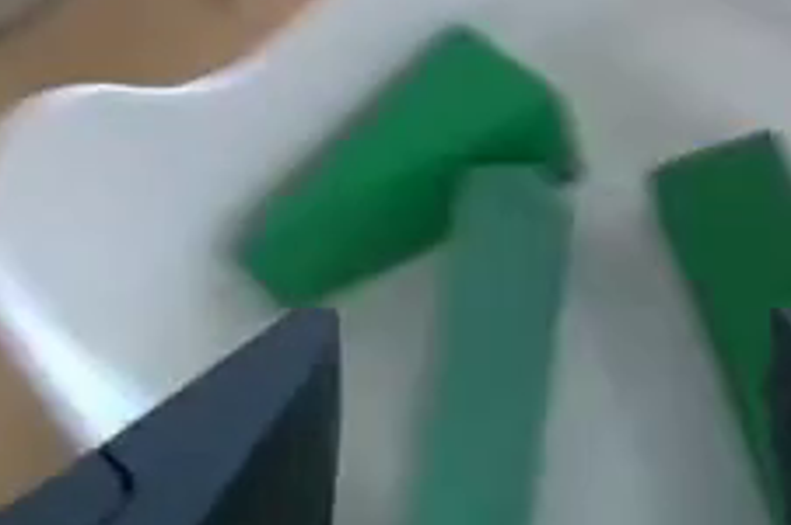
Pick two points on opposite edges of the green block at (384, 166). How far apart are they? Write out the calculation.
Real size ≈ 6.1 cm
Endpoints: (243, 237), (547, 85)
Size in pixels = √((547 - 243)² + (237 - 85)²) = 340 px
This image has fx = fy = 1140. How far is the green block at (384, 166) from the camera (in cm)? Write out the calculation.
Depth = focal length · real size / size in pixels = 1140 · 6.1 / 340 = 20.5 cm
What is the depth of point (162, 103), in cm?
17.4
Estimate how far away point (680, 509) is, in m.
0.19
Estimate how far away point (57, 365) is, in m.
0.14
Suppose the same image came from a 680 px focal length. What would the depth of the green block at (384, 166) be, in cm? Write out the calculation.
Depth = focal length · real size / size in pixels = 680 · 6.1 / 340 = 12.2 cm
